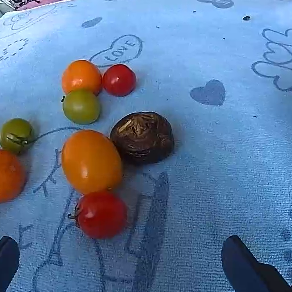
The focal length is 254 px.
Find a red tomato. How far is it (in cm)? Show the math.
Location: (101, 215)
Edge pixels: (74, 215), (127, 215)
Apparent size = 127 - 74 = 53 px
Physical size ≈ 2.8 cm
Depth = focal length · physical size / apparent size = 254 · 2.8 / 53 = 13.4 cm
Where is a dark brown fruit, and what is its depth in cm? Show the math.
Location: (142, 137)
Edge pixels: (129, 114), (158, 161)
Apparent size = √((158 - 129)² + (161 - 114)²) = 55 px
Physical size ≈ 3.6 cm
Depth = focal length · physical size / apparent size = 254 · 3.6 / 55 = 16.6 cm
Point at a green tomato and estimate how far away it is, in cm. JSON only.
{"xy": [16, 135], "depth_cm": 18.2}
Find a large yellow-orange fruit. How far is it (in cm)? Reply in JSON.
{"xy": [91, 160], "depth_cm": 14.0}
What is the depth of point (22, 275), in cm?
13.4
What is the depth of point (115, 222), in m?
0.128
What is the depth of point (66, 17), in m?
0.385
